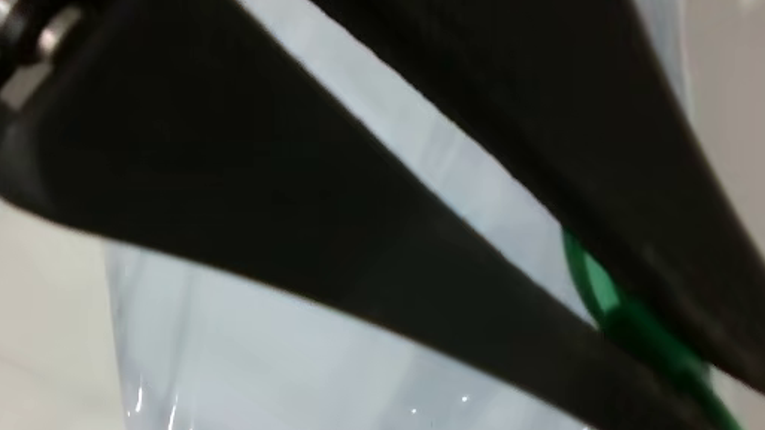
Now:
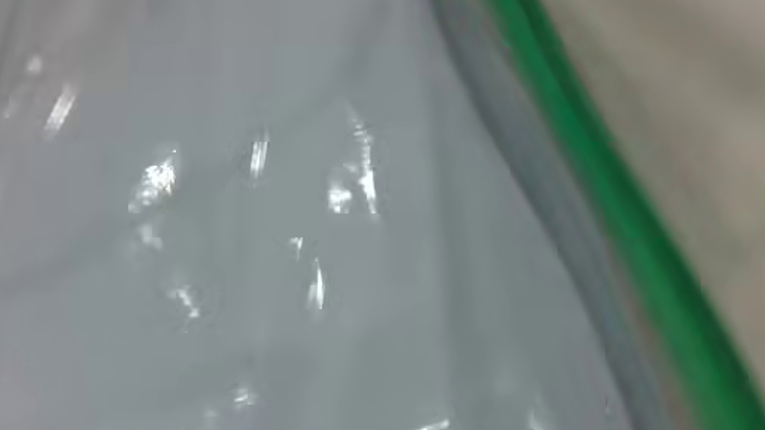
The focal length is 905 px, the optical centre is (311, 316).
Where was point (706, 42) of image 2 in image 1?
out of view
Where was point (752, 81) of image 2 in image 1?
out of view
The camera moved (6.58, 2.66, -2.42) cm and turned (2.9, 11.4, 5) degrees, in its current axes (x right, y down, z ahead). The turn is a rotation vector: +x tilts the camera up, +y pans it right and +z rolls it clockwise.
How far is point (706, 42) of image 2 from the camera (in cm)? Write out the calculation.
Same point in image 1: out of view, so can't triangulate
Estimated depth ≈ 19.9 cm
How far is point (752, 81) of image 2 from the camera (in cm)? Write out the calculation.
Same point in image 1: out of view, so can't triangulate
Estimated depth ≈ 19.4 cm
